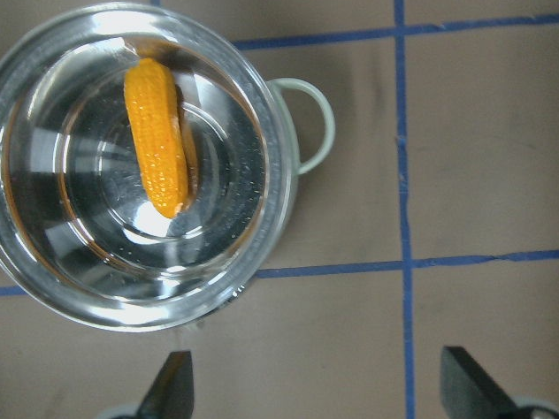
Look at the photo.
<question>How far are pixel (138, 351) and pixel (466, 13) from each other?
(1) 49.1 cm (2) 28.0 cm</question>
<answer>(1)</answer>
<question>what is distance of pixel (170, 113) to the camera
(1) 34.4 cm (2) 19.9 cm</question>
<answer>(1)</answer>
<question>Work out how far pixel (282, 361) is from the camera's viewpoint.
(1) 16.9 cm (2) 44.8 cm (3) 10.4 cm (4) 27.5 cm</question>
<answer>(2)</answer>
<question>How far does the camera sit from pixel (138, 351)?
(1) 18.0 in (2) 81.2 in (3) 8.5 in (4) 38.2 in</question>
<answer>(1)</answer>
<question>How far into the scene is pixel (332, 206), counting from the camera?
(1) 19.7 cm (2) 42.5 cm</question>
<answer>(2)</answer>
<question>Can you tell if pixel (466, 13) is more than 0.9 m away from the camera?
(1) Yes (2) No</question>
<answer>(2)</answer>
